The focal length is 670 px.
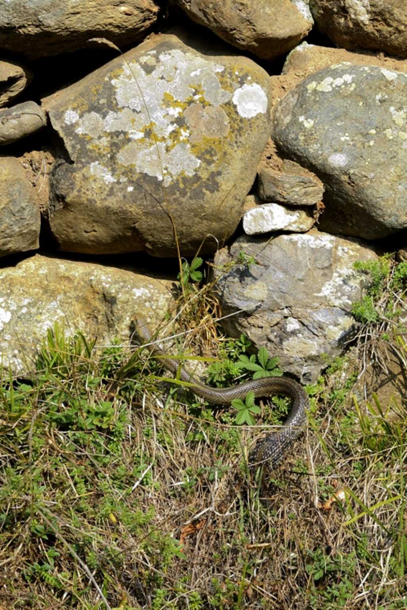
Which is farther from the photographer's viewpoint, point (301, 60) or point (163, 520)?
point (301, 60)

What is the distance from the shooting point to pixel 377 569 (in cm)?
341

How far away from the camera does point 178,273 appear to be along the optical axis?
4508mm

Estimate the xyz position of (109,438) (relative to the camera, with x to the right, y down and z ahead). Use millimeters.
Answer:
(-550, 783, 3914)

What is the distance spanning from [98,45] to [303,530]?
3088mm

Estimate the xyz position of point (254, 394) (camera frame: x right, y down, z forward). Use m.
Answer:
(0.32, 0.55, 4.12)

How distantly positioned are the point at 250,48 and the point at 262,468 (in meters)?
2.56

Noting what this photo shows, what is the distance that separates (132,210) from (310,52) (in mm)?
1590

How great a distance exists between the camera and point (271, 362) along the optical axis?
4109 millimetres

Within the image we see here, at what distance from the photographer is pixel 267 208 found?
4184mm

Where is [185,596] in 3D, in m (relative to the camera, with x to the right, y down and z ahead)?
(-0.09, 1.47, 3.37)

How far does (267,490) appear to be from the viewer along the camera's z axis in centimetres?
376

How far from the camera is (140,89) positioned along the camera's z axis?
4.10 m

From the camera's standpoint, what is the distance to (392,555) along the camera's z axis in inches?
137

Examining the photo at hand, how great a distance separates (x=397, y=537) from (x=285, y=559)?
591mm

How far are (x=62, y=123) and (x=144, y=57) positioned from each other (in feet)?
2.14

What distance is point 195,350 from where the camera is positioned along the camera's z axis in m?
4.29

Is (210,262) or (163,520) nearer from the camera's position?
(163,520)

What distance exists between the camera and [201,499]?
3758 mm

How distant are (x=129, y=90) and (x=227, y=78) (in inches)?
23.9
